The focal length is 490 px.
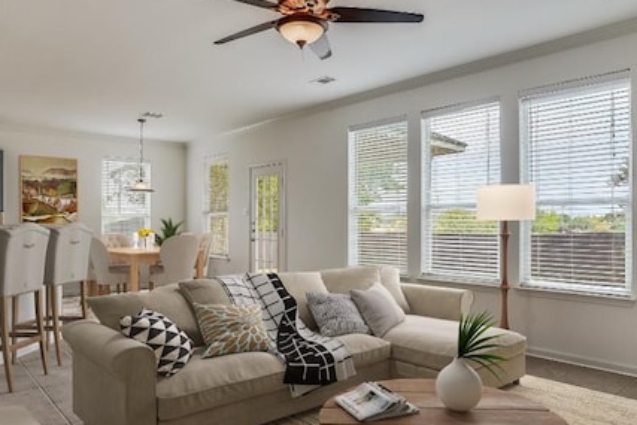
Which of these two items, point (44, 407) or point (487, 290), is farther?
point (487, 290)

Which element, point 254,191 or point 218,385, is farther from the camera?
point 254,191

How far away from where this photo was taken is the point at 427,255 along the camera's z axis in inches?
204

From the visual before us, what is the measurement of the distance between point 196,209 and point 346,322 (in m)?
5.98

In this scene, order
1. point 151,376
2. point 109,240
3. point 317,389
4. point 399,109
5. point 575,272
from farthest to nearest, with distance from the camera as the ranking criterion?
point 109,240 → point 399,109 → point 575,272 → point 317,389 → point 151,376

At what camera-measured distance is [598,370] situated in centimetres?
395

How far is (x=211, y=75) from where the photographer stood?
5024 millimetres

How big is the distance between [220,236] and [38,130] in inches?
128

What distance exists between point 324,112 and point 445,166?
1.93 m

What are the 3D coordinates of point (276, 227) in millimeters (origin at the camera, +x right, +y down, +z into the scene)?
(-612, 222, 7066)

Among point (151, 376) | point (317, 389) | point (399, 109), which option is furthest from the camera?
point (399, 109)

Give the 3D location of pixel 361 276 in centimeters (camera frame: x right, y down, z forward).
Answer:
(36, 54, 406)

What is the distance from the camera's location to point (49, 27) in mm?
3724

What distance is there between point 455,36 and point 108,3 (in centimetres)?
269

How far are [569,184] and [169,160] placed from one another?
6.87 metres

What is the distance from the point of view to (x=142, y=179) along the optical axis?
8446mm

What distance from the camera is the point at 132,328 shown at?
8.32 ft

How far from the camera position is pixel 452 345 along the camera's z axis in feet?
10.3

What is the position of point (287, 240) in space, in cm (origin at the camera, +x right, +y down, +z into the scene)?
(-45, 40, 686)

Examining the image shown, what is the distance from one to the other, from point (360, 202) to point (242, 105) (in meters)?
1.99

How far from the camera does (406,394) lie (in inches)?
95.3

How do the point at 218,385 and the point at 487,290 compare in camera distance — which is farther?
the point at 487,290

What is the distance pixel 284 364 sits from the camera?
2784 millimetres
